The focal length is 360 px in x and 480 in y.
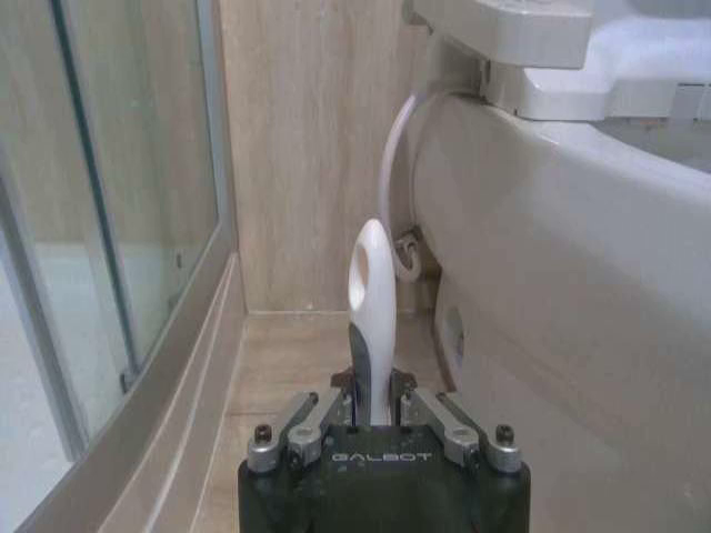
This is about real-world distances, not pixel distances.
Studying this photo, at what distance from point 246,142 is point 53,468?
50.1 cm

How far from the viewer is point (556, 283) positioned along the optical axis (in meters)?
0.333

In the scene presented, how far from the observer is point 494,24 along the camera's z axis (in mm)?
246

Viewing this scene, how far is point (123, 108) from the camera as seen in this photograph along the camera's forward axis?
0.420m

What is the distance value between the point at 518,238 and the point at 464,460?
0.290 metres

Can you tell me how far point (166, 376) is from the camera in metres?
0.498

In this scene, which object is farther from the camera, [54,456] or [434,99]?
[434,99]

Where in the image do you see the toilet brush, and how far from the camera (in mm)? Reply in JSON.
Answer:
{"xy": [372, 293], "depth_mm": 180}

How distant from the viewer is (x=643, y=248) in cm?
25.2

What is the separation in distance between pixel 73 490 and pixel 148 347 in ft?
0.474

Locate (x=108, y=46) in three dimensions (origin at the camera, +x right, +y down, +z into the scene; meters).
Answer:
(-0.272, -0.183, 0.393)

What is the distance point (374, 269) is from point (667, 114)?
0.420 meters

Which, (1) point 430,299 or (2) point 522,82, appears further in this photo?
(1) point 430,299

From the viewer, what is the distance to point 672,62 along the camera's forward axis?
38.7cm

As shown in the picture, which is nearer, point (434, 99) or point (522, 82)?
point (522, 82)

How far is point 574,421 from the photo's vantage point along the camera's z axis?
0.387 meters

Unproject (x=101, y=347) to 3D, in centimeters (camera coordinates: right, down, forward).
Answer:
(-26.5, 6.0, 37.2)

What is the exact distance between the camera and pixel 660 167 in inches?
10.21
